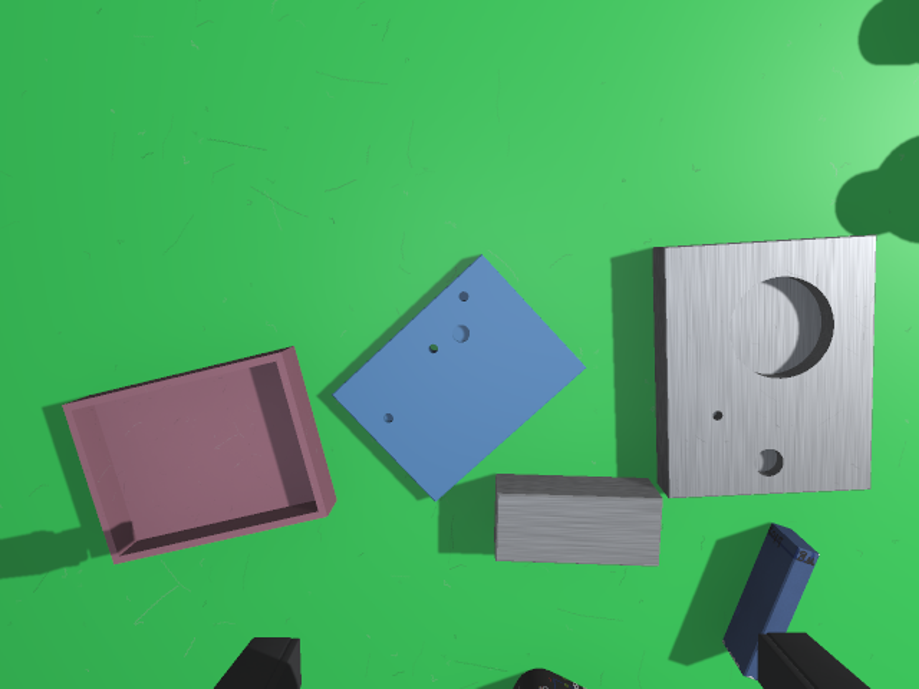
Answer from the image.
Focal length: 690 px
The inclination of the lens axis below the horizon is 82 degrees.
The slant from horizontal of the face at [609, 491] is 88 degrees.
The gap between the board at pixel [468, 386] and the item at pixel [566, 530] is 12 mm.
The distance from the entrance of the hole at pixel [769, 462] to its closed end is 8 mm.
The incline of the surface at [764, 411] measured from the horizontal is 0 degrees.
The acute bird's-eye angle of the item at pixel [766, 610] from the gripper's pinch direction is 71 degrees.
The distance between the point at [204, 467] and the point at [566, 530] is 192 mm.
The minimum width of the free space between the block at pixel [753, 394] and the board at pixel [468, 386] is 37 mm.
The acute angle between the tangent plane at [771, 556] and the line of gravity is 0 degrees.
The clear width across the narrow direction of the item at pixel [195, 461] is 79 mm.
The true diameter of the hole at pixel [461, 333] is 9 mm.
